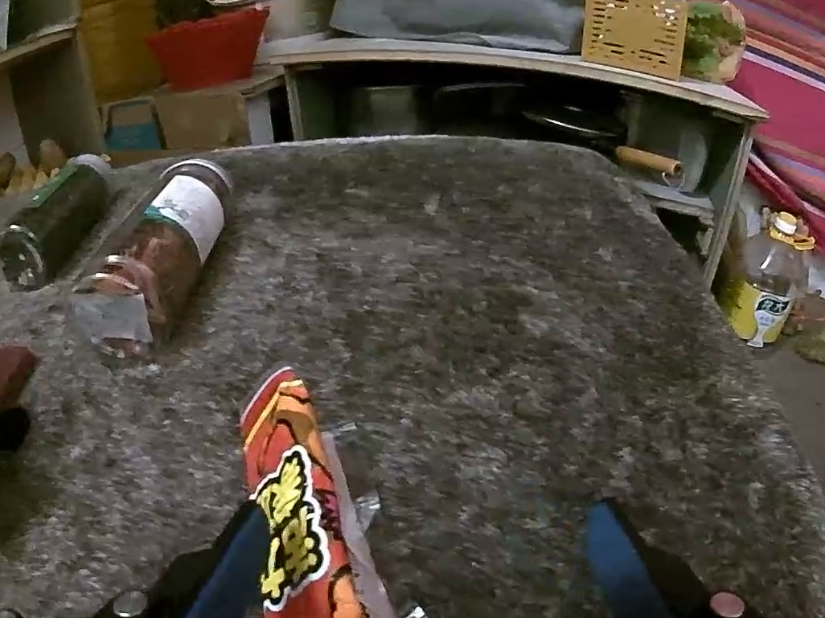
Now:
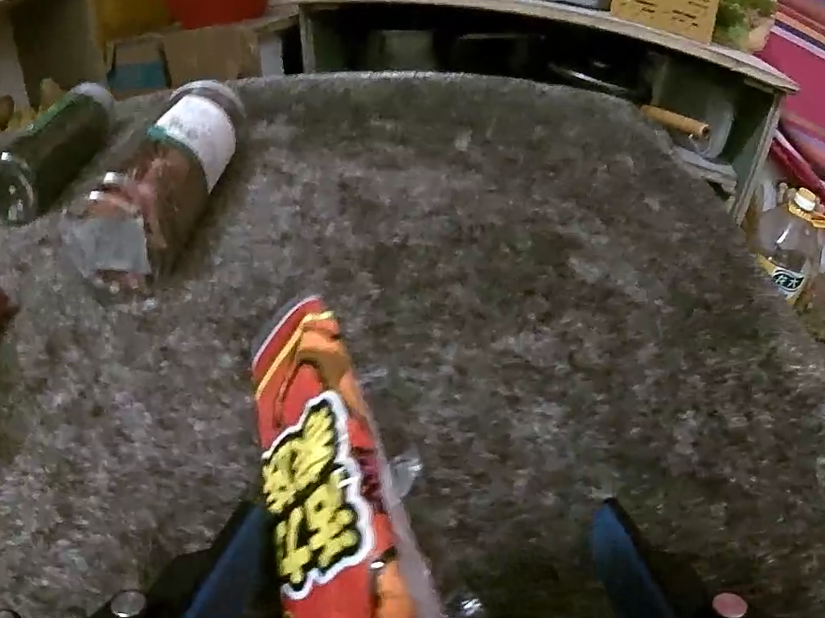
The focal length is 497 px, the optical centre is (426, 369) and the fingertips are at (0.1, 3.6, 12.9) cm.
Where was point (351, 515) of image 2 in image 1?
[314, 541]
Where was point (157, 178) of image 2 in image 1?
[154, 256]
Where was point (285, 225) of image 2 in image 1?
[269, 295]
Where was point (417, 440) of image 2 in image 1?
[378, 484]
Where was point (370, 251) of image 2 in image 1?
[343, 319]
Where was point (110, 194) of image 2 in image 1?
[114, 273]
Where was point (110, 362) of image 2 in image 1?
[120, 420]
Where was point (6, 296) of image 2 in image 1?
[33, 356]
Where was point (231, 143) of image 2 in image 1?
[220, 218]
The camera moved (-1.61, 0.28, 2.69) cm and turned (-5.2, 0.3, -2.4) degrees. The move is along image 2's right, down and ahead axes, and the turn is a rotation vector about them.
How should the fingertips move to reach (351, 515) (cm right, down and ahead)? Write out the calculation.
Same point in image 1: (314, 541)
Lens distortion: too large to triangulate
Depth ~ 9.6 cm
Right of the camera = (x - centre x) * depth / focal length = (351 - 426) * 9.6 / 497 = -1.4 cm
Down from the camera = (y - centre y) * depth / focal length = (515 - 369) * 9.6 / 497 = 2.8 cm
Offset = (right, down, depth) - fingertips = (-1.4, 2.8, 9.6) - (0.1, 3.6, 12.9) = (-1.5, -0.8, -3.3) cm
Between the fingers? maybe
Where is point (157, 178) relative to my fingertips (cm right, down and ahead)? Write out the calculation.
Same point in image 1: (154, 256)
Lens distortion: too large to triangulate
Depth ~ 18.1 cm
Right of the camera ~ -11.7 cm
Down from the camera ~ -8.3 cm
Offset = (right, down, depth) - fingertips = (-11.7, -8.3, 18.1) - (0.1, 3.6, 12.9) = (-11.8, -11.9, 5.2) cm
Between the fingers? no
